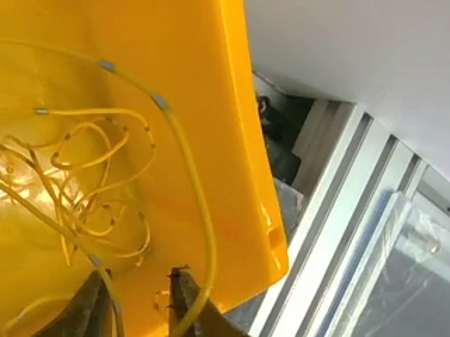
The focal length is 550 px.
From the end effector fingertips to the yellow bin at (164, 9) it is 0.083 meters.
